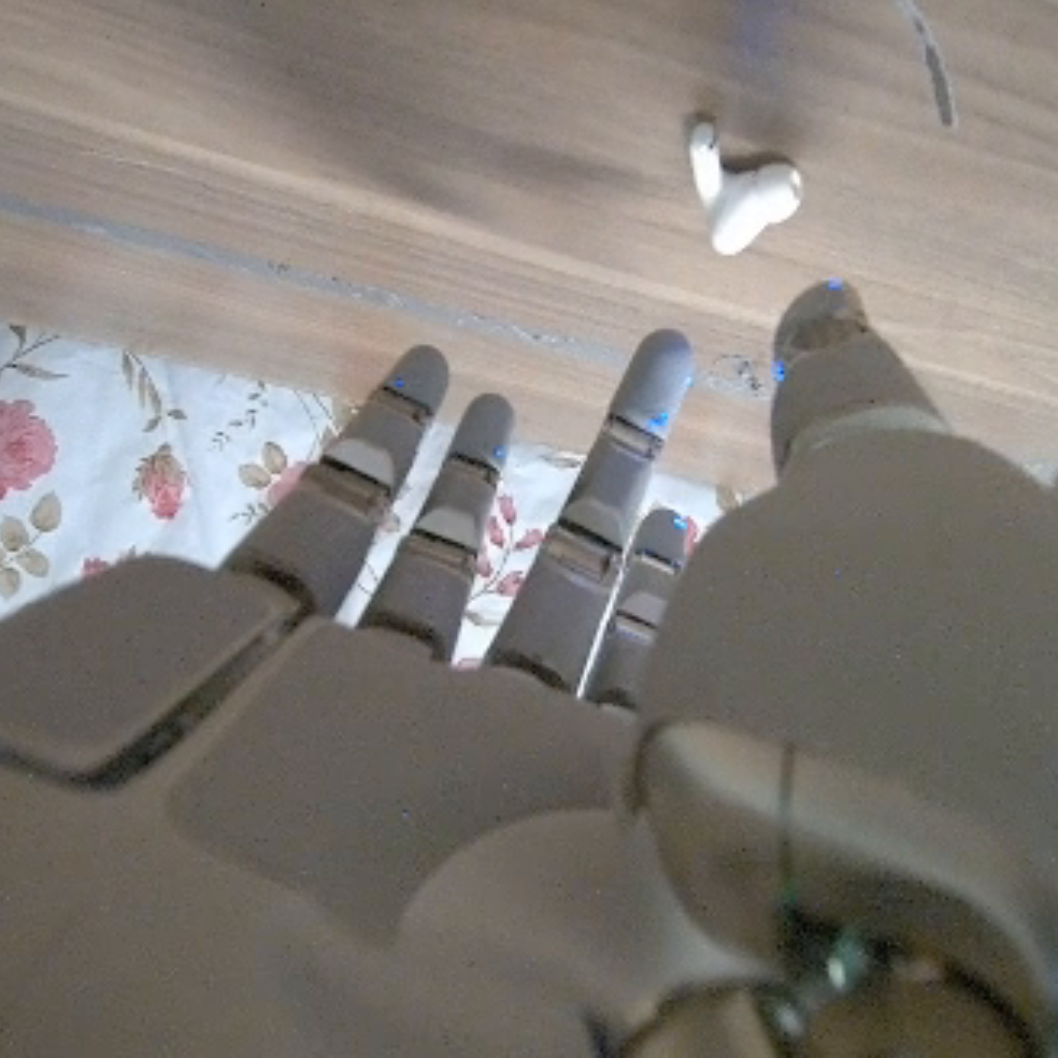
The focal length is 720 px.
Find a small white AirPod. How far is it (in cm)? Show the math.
Location: (746, 198)
Opposite edges: (697, 192), (791, 167)
Apparent size = sqrt((791 - 697)^2 + (192 - 167)^2) = 97 px
True size: about 2.2 cm
Depth = focal length * true size / apparent size = 720 * 2.2 / 97 = 16.3 cm
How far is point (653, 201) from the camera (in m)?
0.188
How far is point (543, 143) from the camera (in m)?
0.172
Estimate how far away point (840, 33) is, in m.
0.124
